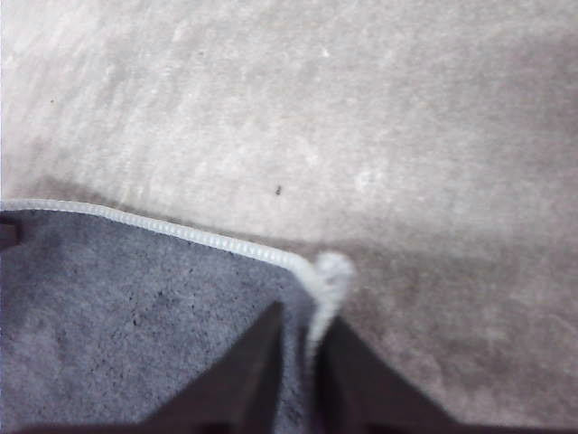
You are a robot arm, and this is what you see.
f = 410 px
[INFO] lens-to-spot at pixel (396, 131) distance: 0.148 metres
[INFO] the spot at pixel (139, 111) compared to the spot at pixel (361, 211), nearer: The spot at pixel (361, 211)
[INFO] real distance the spot at pixel (542, 407) to the spot at pixel (396, 131): 0.094 metres
